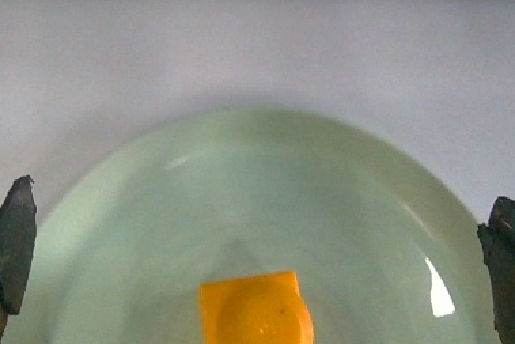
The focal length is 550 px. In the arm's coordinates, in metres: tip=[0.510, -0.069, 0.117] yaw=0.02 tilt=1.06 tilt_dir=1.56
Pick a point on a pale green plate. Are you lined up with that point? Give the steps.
Pale green plate: at (167, 158)
Going straight down, the gripper lands at: (228, 290)
Gap right in the image ≈ -0.018 m
Gap up in the image ≈ 0.058 m
Image right, in the arm's axes = (cos(yaw), sin(yaw)) = (cos(0.02), sin(0.02)) = (1.000, 0.020)
Image up, in the arm's axes = (-sin(yaw), cos(yaw)) = (-0.020, 1.000)
Move = gap right × image right + gap up × image up = -0.018 × (1.000, 0.020) + 0.058 × (-0.020, 1.000) = (-0.019, 0.058) m
Goal = tip + move = (0.510, -0.069) + (-0.019, 0.058) = (0.491, -0.011) m
Length of the move = √((-0.019)² + 0.058²) = 0.061 m
Lined up (within 0.02 m)? 0.061 ≥ 0.02, so no
